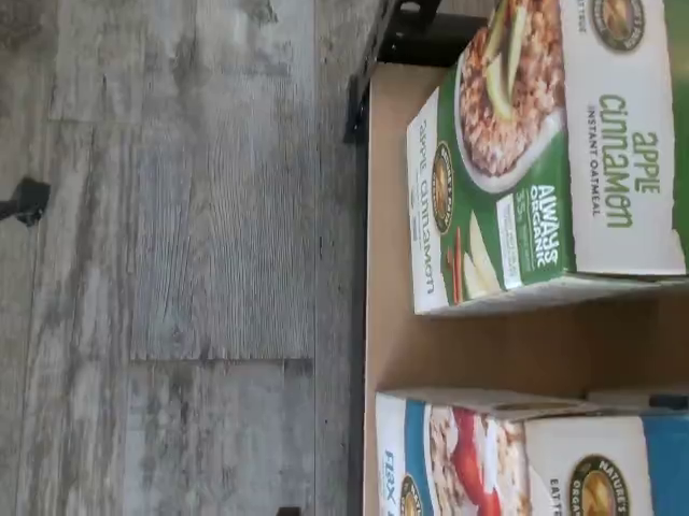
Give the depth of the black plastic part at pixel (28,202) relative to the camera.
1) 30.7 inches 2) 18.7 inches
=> 2
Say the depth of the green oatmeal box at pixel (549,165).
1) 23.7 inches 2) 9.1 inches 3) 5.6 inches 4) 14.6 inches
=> 2
